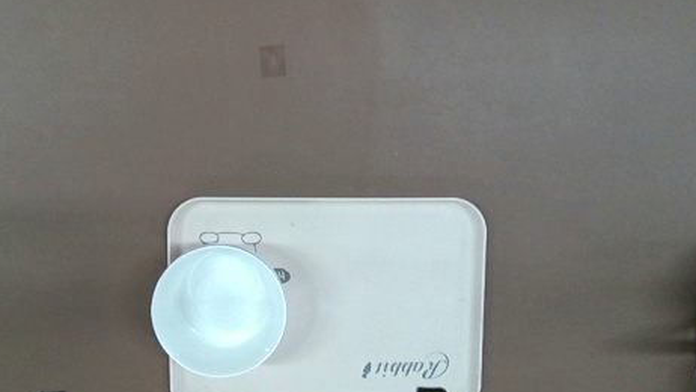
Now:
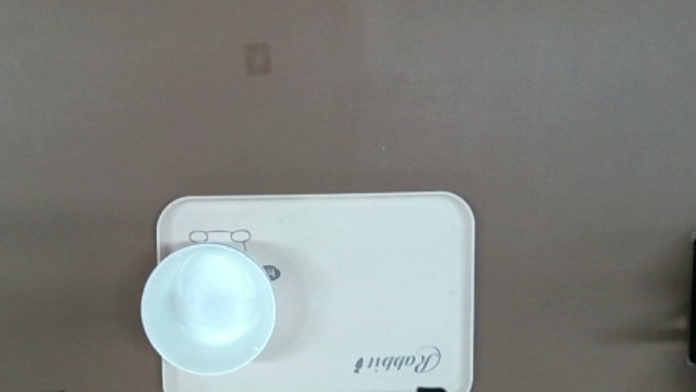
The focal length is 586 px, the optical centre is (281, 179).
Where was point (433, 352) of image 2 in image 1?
[441, 358]
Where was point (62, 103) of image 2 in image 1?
[75, 101]
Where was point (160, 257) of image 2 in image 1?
[170, 257]
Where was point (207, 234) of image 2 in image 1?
[218, 235]
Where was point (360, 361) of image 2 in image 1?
[368, 365]
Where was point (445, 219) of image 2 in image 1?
[456, 225]
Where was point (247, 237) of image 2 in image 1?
[258, 239]
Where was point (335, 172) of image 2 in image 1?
[347, 176]
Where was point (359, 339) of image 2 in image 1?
[367, 344]
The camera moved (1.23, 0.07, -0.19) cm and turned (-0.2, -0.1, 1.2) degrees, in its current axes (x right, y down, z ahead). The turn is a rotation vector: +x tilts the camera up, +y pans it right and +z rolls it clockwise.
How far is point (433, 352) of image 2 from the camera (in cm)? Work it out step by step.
Same point in image 1: (441, 358)
Lens distortion: small
Without the rotation = (441, 358) rotated by (0.2, 0.1, -1.2) degrees = (446, 352)
Disparity in x = 446 - 433 = 13 px
Pixels from centre = 446 - 281 = 165 px
Depth = (focal length · move right - pixels from centre · move ahead) / disparity = (586 · 1.23 - 165 · (-0.19)) / 13 = (720.78 - (-31.35)) / 13 = 752.13 / 13 = 57.9 cm
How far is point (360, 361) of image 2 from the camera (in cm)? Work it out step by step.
Same point in image 1: (368, 365)
Lens distortion: small
Without the rotation = (368, 365) rotated by (0.2, 0.1, -1.2) degrees = (373, 361)
Disparity in x = 373 - 360 = 13 px
Pixels from centre = 373 - 281 = 92 px
Depth = (focal length · move right - pixels from centre · move ahead) / disparity = (586 · 1.23 - 92 · (-0.19)) / 13 = (720.78 - (-17.48)) / 13 = 738.26 / 13 = 56.8 cm
